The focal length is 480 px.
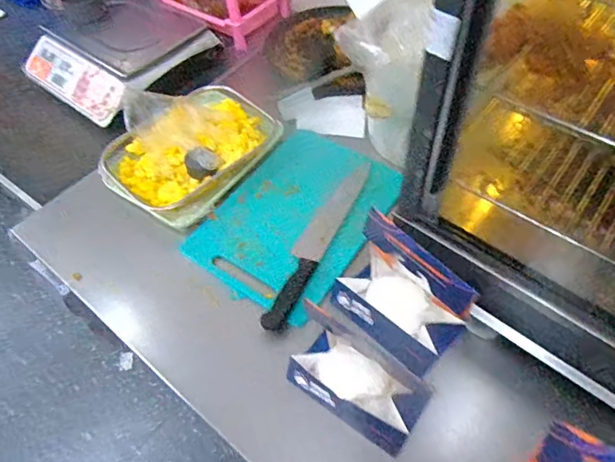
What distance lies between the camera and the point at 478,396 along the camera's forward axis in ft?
2.231

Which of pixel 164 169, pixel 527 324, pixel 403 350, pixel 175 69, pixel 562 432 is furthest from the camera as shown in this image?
pixel 175 69

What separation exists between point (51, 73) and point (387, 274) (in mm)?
841

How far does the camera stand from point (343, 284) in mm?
683

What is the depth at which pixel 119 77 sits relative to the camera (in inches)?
36.95

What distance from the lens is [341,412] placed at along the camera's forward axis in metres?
0.605

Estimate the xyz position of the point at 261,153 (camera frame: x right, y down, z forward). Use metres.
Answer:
(-0.086, -0.144, 0.883)

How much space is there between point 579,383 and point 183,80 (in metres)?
0.893

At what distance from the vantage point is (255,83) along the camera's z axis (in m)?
0.990

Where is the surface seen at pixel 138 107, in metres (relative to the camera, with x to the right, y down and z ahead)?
(-0.290, -0.212, 0.815)

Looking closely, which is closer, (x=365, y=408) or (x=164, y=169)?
(x=365, y=408)

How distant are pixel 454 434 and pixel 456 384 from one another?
0.068 metres

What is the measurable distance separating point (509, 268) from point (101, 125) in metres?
0.810

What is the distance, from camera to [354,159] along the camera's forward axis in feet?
2.785

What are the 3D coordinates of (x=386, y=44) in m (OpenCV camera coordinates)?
(0.126, -0.296, 0.757)

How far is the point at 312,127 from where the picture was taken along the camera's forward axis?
3.051ft

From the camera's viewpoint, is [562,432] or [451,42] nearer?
[451,42]

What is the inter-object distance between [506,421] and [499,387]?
1.81 inches

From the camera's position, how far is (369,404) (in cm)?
58.5

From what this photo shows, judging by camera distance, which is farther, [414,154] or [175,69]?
[175,69]

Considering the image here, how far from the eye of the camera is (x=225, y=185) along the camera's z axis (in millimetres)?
843

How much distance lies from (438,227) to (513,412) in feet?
0.970

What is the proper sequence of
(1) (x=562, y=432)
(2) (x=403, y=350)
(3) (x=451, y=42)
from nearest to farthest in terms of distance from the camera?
(3) (x=451, y=42)
(1) (x=562, y=432)
(2) (x=403, y=350)
